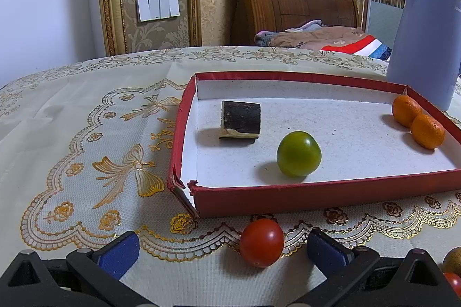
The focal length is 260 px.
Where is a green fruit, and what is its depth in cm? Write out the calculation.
Pixel: (298, 154)
Opposite edges: (278, 165), (317, 143)
Size in pixels = √((317 - 278)² + (165 - 143)²) = 45 px
Actual size ≈ 3.4 cm
Distance = focal length × actual size / size in pixels = 260 × 3.4 / 45 = 19.6 cm
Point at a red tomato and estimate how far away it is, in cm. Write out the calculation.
Pixel: (261, 240)
Opposite edges: (256, 266), (267, 219)
Size in pixels = √((267 - 256)² + (266 - 219)²) = 48 px
Actual size ≈ 2.7 cm
Distance = focal length × actual size / size in pixels = 260 × 2.7 / 48 = 14.6 cm
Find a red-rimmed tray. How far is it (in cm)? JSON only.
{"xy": [373, 161], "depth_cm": 21.9}
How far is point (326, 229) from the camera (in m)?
0.164
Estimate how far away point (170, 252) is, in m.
0.152
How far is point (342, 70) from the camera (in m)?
0.444
